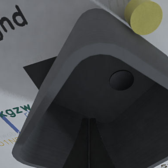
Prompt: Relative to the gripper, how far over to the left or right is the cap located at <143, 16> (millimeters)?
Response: I'd say 38 mm right.

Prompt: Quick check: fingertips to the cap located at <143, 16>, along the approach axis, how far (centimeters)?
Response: Roughly 2.7 cm ahead of the tips.

